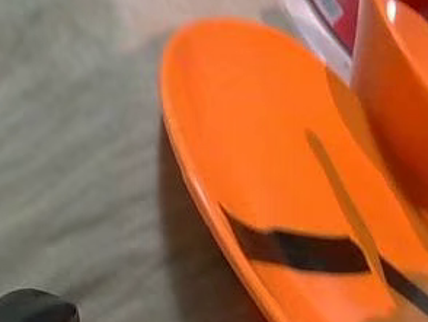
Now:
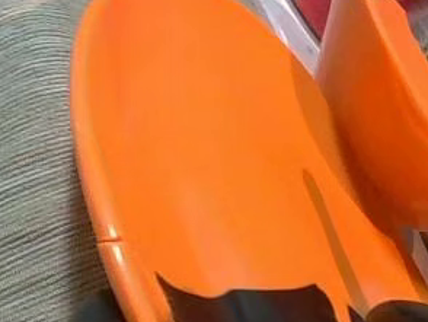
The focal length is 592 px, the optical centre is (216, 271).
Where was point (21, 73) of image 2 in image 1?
[128, 91]
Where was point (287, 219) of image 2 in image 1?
[328, 188]
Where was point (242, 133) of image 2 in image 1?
[288, 126]
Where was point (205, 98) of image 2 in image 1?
[258, 100]
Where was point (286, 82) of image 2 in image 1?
[322, 88]
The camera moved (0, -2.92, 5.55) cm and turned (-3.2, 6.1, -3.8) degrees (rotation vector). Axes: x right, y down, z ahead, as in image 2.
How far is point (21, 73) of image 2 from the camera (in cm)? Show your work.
Match in image 1: (128, 91)
Lens distortion: small
With the camera's turn undone = (128, 91) rotated by (3.2, -6.1, 3.8) degrees = (74, 42)
Parallax in x = 74 - 21 = 53 px
Pixels from centre = 74 - 216 = -142 px
Depth = (focal length * move right - pixels from centre * move ahead) / parallax = (592 * 0 - (-142) * 5.55) / 53 = (0 - (-788.1)) / 53 = 788.1 / 53 = 14.9 cm
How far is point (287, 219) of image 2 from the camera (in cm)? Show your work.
Match in image 1: (328, 188)
Lens distortion: small
With the camera's turn undone = (328, 188) rotated by (3.2, -6.1, 3.8) degrees = (271, 161)
Parallax in y = 161 - 219 = -58 px
Pixels from centre = 161 - 271 = -110 px
Depth = (focal length * move down - pixels from centre * move ahead) / parallax = (592 * (-2.92) - (-110) * 5.55) / (-58) = (-1728.64 - (-610.5)) / (-58) = -1118.14 / (-58) = 19.3 cm
